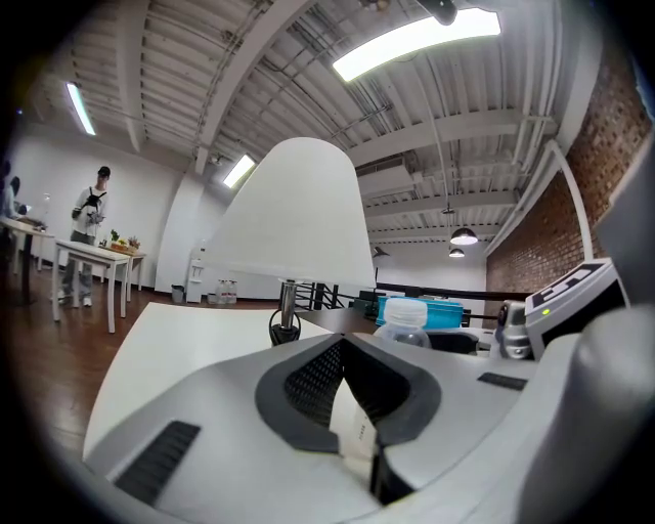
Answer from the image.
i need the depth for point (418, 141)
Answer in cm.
154
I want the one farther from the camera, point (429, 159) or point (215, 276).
point (215, 276)
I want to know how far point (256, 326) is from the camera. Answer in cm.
49
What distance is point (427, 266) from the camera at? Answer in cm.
479
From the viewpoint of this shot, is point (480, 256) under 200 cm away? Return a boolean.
False
